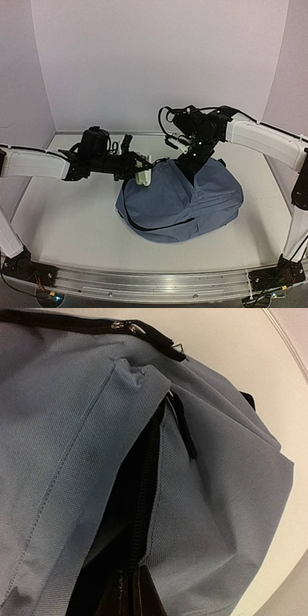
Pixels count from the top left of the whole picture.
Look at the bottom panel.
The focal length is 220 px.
the depth at the spot at pixel [95, 483] (cm)? 13.1 cm.
Which one is farther, camera-wise: the spot at pixel [275, 492] or the spot at pixel [170, 480]? The spot at pixel [275, 492].
Find the depth of the spot at pixel [293, 439]. Use cm. 34.9 cm.
What's the distance to the spot at pixel [182, 456] from the camera position (cm)? 15.9 cm.
From the camera's viewpoint, is the spot at pixel [220, 522] closer in than the spot at pixel [302, 411]? Reply YES or NO. YES.
Quick check: how far is the spot at pixel [302, 411] from the spot at pixel [293, 439] (cm)? 6.4 cm.
Estimate the true distance between the spot at pixel [275, 492] and the spot at pixel [170, 480]. Use cm. 9.9 cm.
